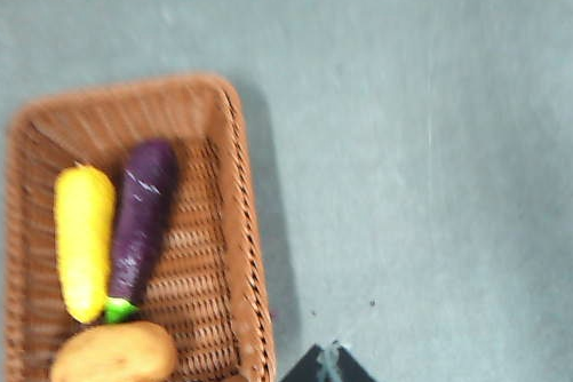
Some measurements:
Tell me the actual length of the yellow corn cob at x=84, y=189.
A: 3.4 inches
B: 5.0 inches
B

How long is the dark purple vegetable at x=152, y=167, as best you can tell?
A: 5.8 inches
B: 1.5 inches
C: 3.0 inches
A

What distance separates the tan potato at x=109, y=361 from the camera?
A: 4.1 inches
B: 14.4 inches
C: 7.7 inches
B

How far from the camera would you say the dark purple vegetable at x=152, y=167 is?
A: 33.0 inches
B: 65.1 inches
C: 16.7 inches
D: 128.3 inches
C

